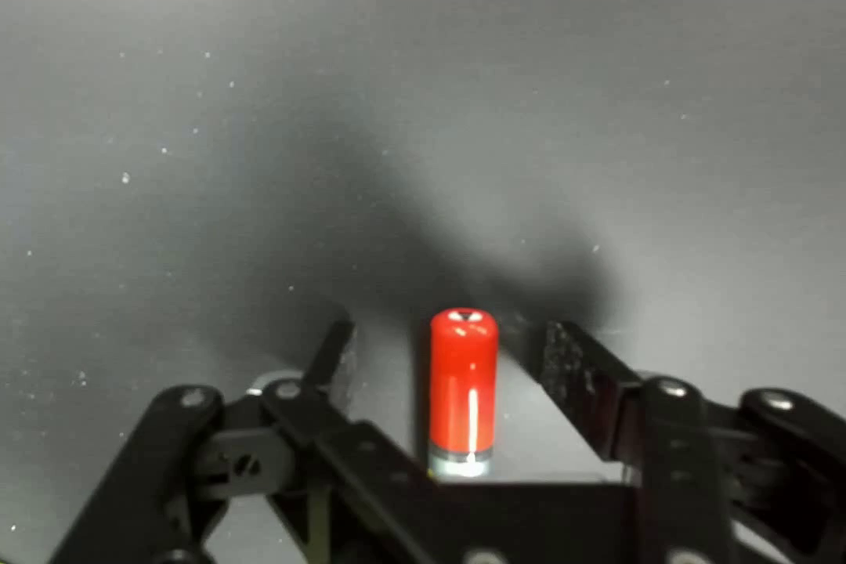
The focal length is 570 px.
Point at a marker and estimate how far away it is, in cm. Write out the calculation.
Position in the image: (463, 384)
Edge pixels: (429, 392), (495, 393)
Span in the image = sqrt((495 - 429)**2 + (393 - 392)**2) = 66 px
Physical span ~ 1.8 cm
Depth = focal length * physical span / span in the image = 570 * 1.8 / 66 = 15.5 cm
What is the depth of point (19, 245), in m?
0.156
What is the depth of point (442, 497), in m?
0.081
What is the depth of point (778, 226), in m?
0.166
